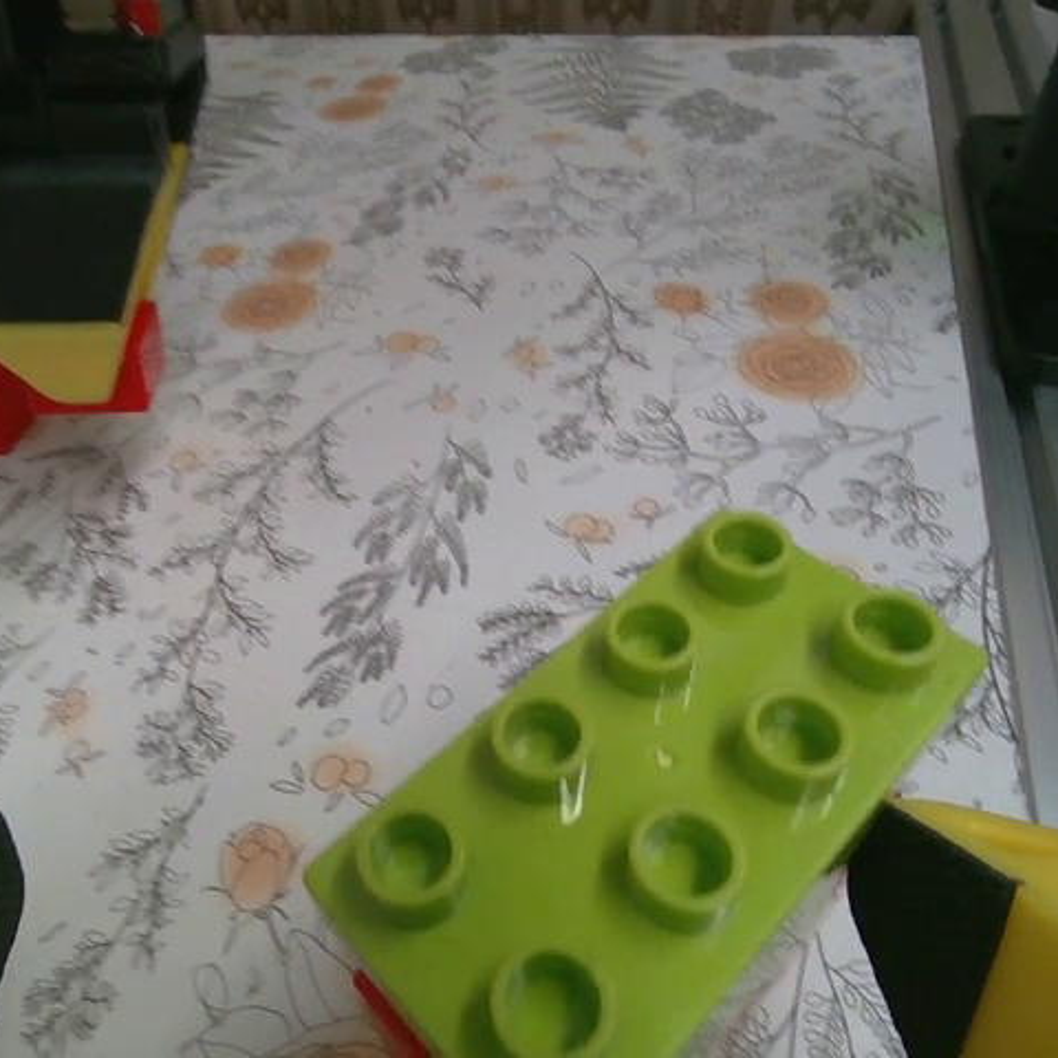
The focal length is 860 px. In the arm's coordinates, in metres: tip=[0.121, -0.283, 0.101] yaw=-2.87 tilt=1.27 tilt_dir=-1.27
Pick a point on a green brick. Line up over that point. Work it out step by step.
Green brick: at (580, 871)
Where the gripper would land: (431, 844)
Offset right in the image: about 0.014 m
Offset up in the image: about -0.009 m
Image right, in the arm's axes = (cos(yaw), sin(yaw)) = (cos(-2.87), sin(-2.87)) = (-0.963, -0.268)
Image up, in the arm's axes = (-sin(yaw), cos(yaw)) = (0.268, -0.963)
Move = offset right * image right + offset up * image up = 0.014 * (-0.963, -0.268) + (-0.009) * (0.268, -0.963) = (-0.016, 0.005) m
Target = tip + move = (0.121, -0.283) + (-0.016, 0.005) = (0.105, -0.278) m
Length of the move = sqrt((-0.016)^2 + 0.005^2) = 0.017 m
Lined up before moving (within 0.02 m)? 0.017 < 0.02, so yes
